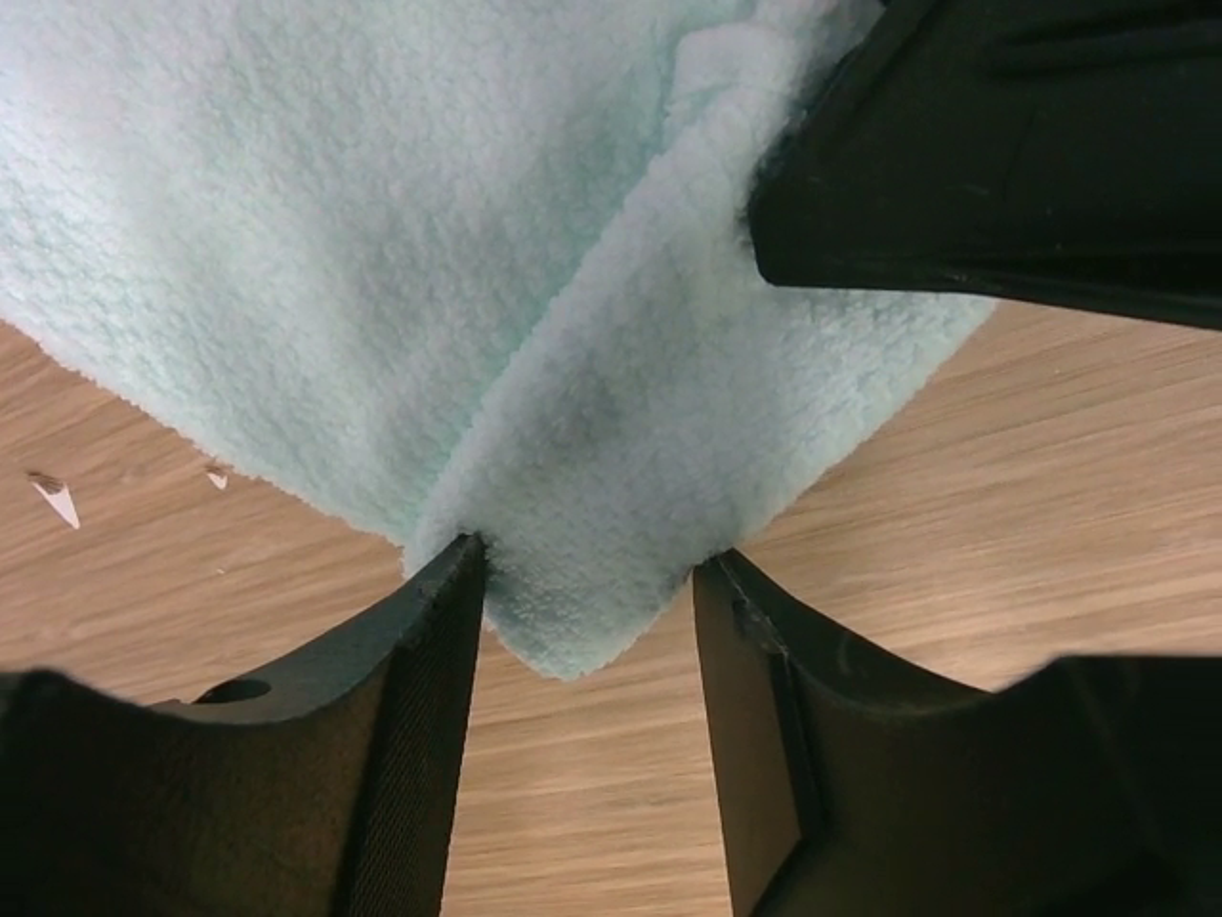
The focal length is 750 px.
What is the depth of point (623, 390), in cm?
12.4
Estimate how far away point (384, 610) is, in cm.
10.4
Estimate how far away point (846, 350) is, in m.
0.118
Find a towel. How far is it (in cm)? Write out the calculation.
Pixel: (413, 253)
Edge pixels: (35, 339), (963, 339)
Span in pixels = 963 - 35 = 928 px
Physical span ≈ 16.2 cm
Distance = focal length * physical span / span in pixels = 750 * 16.2 / 928 = 13.1 cm
